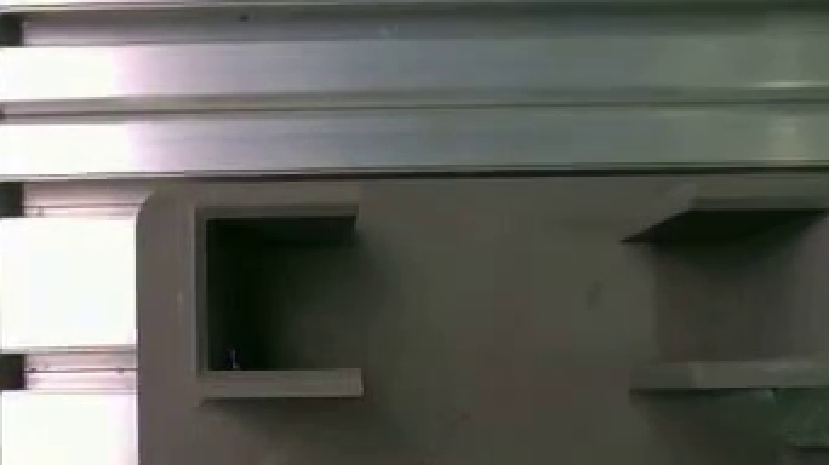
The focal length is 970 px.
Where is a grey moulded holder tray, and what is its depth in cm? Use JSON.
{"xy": [755, 262], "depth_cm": 20.5}
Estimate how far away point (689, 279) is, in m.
0.21
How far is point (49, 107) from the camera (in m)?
0.23
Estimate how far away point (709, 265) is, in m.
0.21
